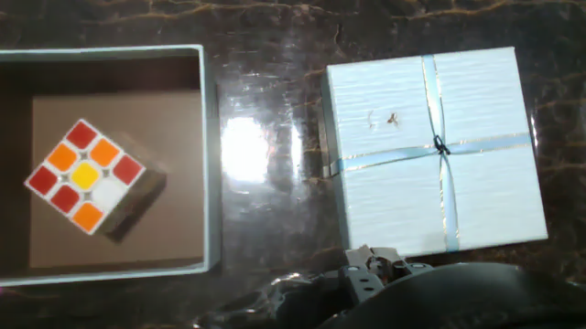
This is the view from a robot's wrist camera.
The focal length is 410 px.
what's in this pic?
A puzzle cube in an open box next to a pale, ribboned lid on a dark glossy surface, seen from a gripper camera.
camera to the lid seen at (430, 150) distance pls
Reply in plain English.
That's 305 millimetres.
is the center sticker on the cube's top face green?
No, it's yellow.
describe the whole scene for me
A puzzle cube with red, orange, yellow and white stickers on its top face sits in an open box on the left. To the right is a pale blue box lid with a ribbon crossed over it, on a dark, shiny surface with brownish veins. Part of a dark gripper shows at the bottom edge.
